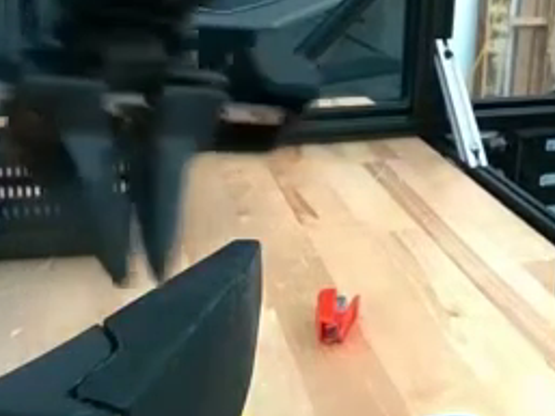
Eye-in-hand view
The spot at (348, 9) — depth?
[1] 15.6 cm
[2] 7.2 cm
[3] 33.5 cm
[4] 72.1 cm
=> 4
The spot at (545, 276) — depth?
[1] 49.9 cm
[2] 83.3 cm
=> 1
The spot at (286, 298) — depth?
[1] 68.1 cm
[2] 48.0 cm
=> 2
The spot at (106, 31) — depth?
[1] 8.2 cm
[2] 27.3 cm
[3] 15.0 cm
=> 2
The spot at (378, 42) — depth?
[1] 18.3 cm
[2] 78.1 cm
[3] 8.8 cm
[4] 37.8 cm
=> 2
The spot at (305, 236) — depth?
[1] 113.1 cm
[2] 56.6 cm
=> 2
